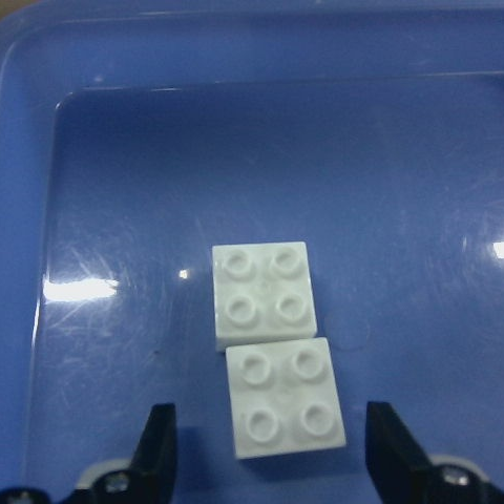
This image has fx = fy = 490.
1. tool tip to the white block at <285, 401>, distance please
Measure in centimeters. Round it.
2 centimeters.
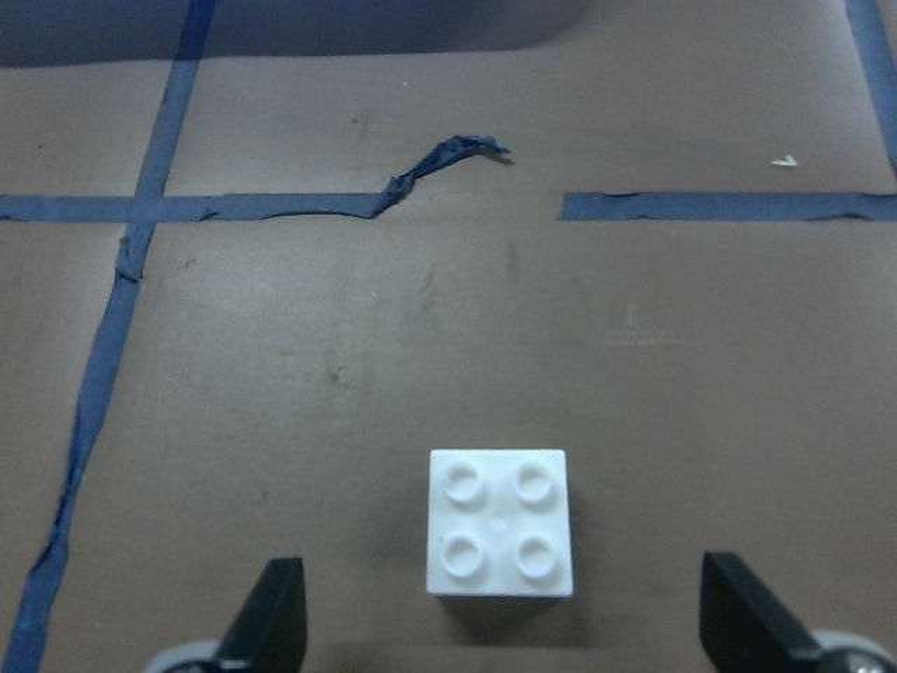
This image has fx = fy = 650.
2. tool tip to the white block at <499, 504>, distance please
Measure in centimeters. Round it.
2 centimeters.
